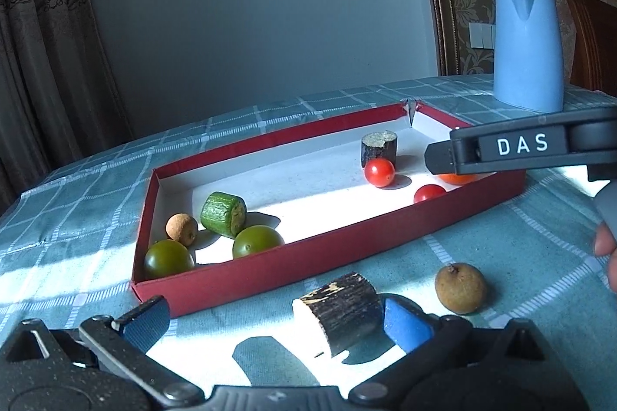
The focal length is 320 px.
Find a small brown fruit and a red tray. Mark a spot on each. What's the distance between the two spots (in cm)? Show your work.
Small brown fruit: pixel (182, 229), depth ≈ 24.0 cm
Red tray: pixel (329, 257), depth ≈ 19.4 cm
Gap across the image ≈ 10.5 cm
Depth gap = 24.0 − 19.4 = 4.6 cm
Straight-line distance = √(gap across the image² + depth gap²) = √(10.5² + 4.6²) = 11.5 cm
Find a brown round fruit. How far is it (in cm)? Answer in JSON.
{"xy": [460, 288], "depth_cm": 14.4}
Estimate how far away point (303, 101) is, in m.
0.582
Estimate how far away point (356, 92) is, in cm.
58.6
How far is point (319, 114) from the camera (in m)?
0.474
